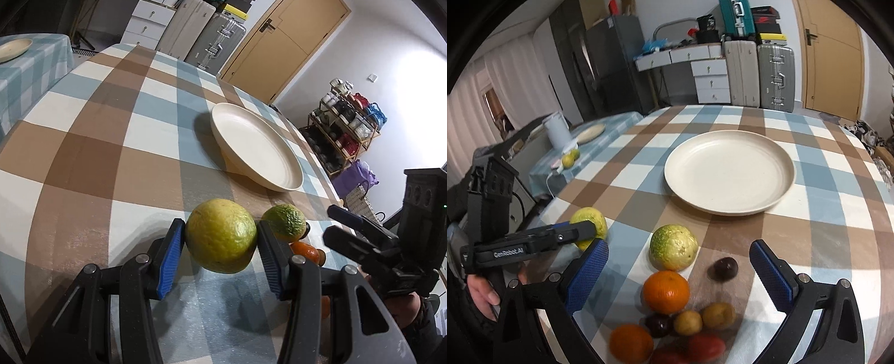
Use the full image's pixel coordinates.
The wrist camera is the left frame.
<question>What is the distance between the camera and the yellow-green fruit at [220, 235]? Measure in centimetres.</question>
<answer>Approximately 10.1 cm.</answer>
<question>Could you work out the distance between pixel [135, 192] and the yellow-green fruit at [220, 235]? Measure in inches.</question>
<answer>3.6 in or so.</answer>
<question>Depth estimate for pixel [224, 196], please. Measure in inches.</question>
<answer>Roughly 8.2 in from the viewpoint.</answer>
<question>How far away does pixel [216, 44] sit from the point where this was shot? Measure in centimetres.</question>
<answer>Roughly 131.8 cm.</answer>
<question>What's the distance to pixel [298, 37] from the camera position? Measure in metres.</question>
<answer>About 1.731 m from the camera.</answer>
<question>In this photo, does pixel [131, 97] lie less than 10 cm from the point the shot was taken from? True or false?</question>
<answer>False</answer>
